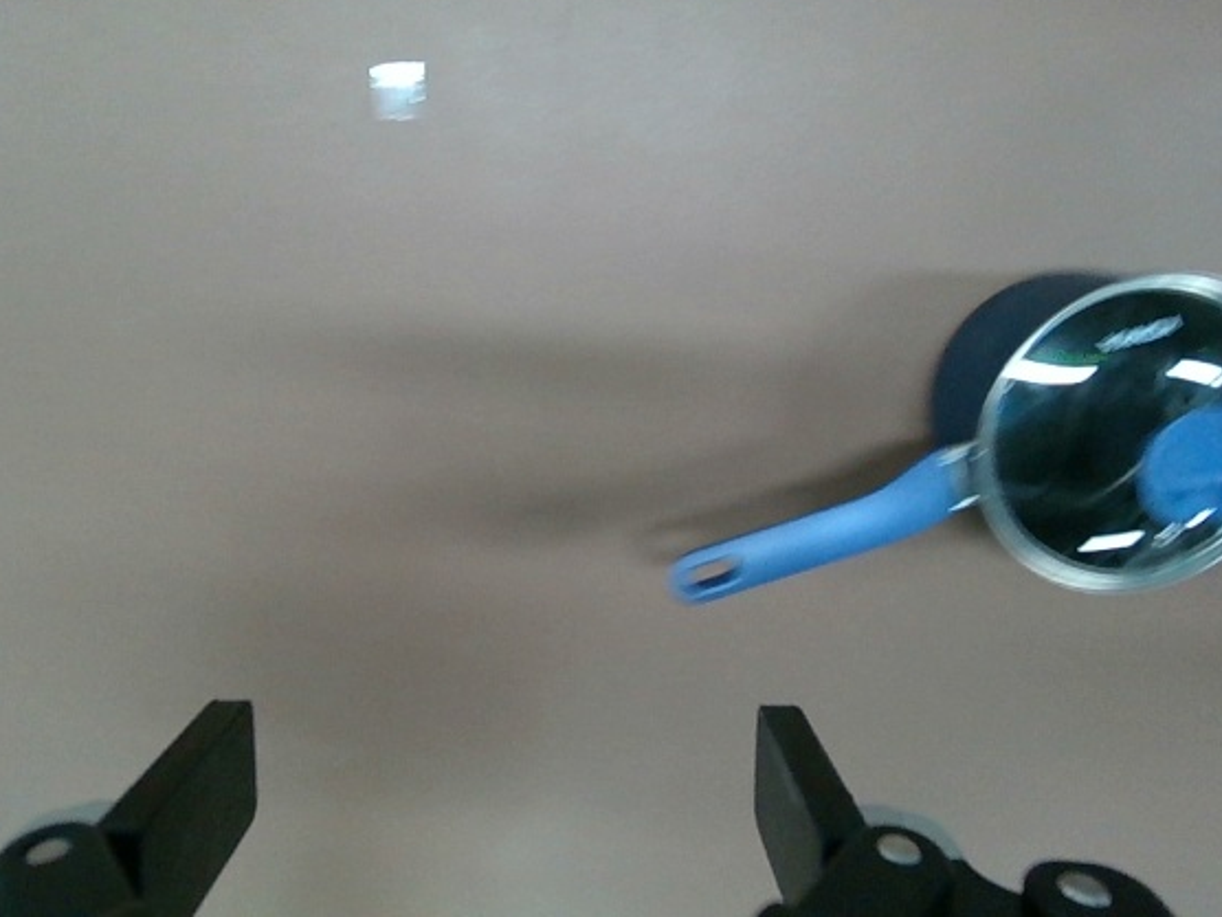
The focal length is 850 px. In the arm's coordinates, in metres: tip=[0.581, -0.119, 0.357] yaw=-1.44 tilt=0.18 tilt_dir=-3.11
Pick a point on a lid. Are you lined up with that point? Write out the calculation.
Lid: at (1091, 465)
Spot straight below the gripper: (555, 340)
Offset right in the image ≈ 0.283 m
Offset up in the image ≈ -0.054 m
Image right, in the arm's axes = (cos(yaw), sin(yaw)) = (cos(-1.44), sin(-1.44)) = (0.130, -0.991)
Image up, in the arm's axes = (-sin(yaw), cos(yaw)) = (0.991, 0.130)
Move = offset right × image right + offset up × image up = 0.283 × (0.130, -0.991) + (-0.054) × (0.991, 0.130) = (-0.017, -0.287) m
Goal = tip + move = (0.581, -0.119) + (-0.017, -0.287) = (0.564, -0.406) m
Length of the move = √((-0.017)² + (-0.287)²) = 0.288 m
Lined up (within 0.02 m)? 0.288 ≥ 0.02, so no
